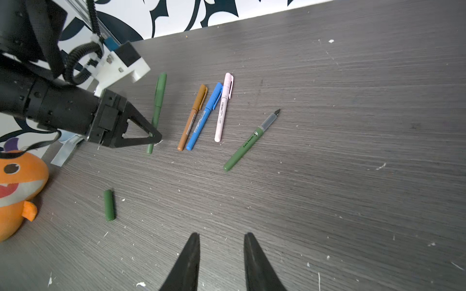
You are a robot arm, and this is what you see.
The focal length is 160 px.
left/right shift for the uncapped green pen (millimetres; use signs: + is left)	-36
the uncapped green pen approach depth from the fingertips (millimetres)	163
